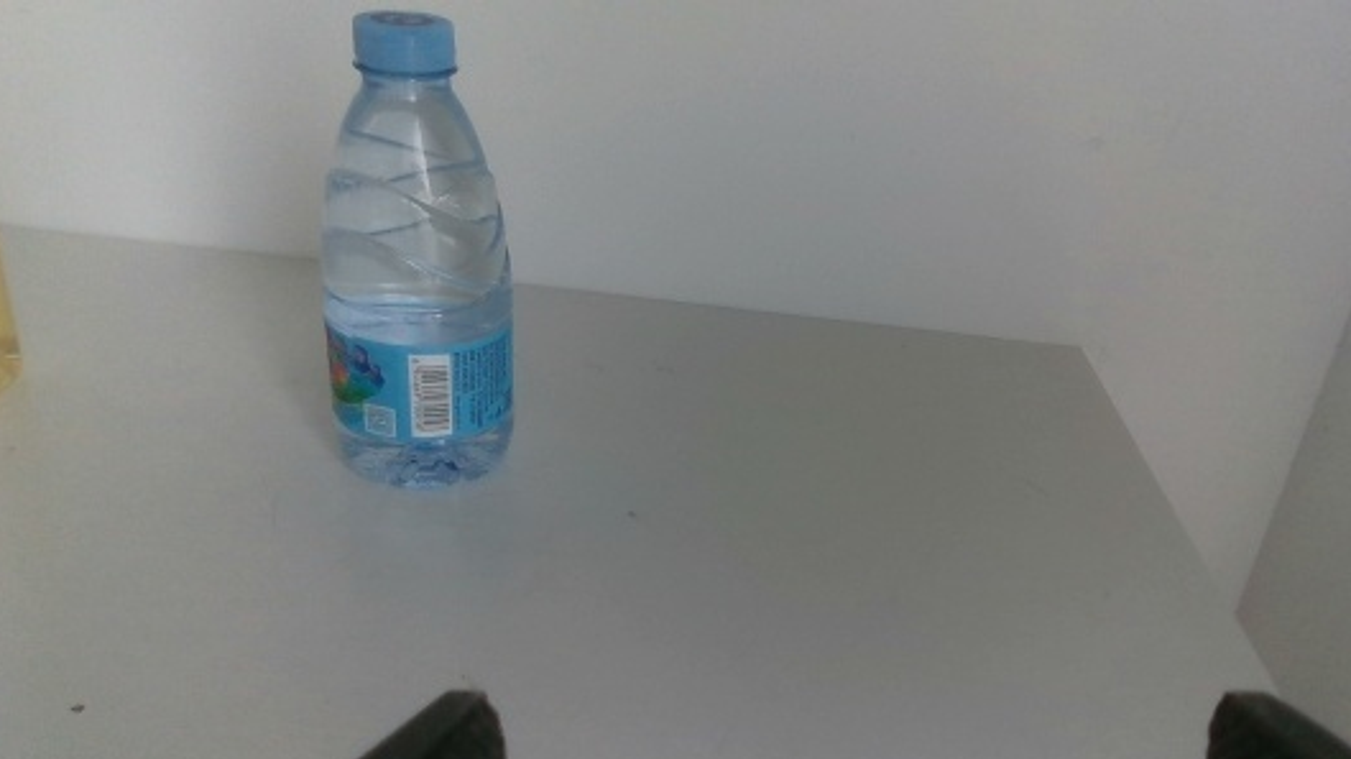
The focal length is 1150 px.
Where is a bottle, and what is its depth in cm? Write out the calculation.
Location: (417, 254)
Endpoints: (323, 250), (506, 250)
Apparent span = 506 - 323 = 183 px
Actual span ≈ 6.3 cm
Distance from the camera = focal length · actual span / apparent span = 1150 · 6.3 / 183 = 39.6 cm
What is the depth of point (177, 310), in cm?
56.8
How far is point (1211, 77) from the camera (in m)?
0.596
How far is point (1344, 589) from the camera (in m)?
0.648
